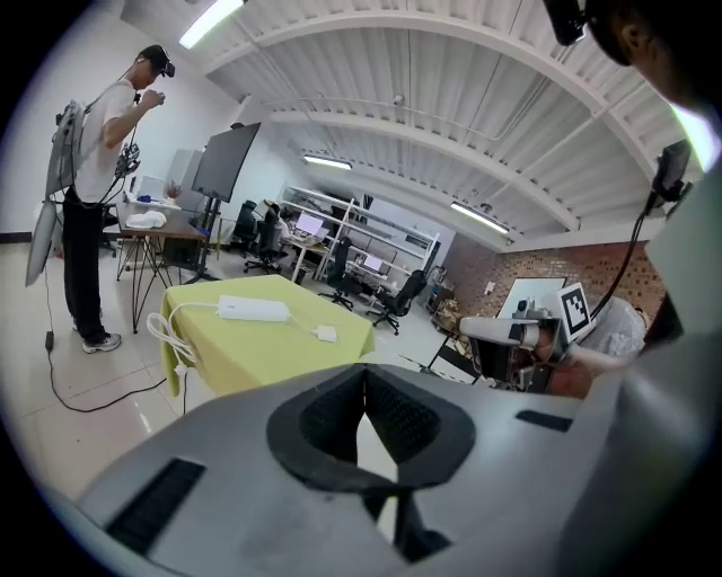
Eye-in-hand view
Depth reading at the surface at x=254, y=143, in m? Leave out the unit.
Answer: 2.38
Would the surface at x=282, y=219 be farther from the viewpoint than the surface at x=263, y=219? Return a boolean.
Answer: True
Estimate the true distance between the surface at x=463, y=167 and the surface at x=414, y=283. Report lengths in m. Leave out the unit.
Answer: 2.08
Which is closer to where the photo was taken from, the surface at x=520, y=268 or the surface at x=463, y=167?
Answer: surface at x=463, y=167
Say the depth of the surface at x=414, y=283. Report lengths in m. Leave out the unit.
Answer: 2.60
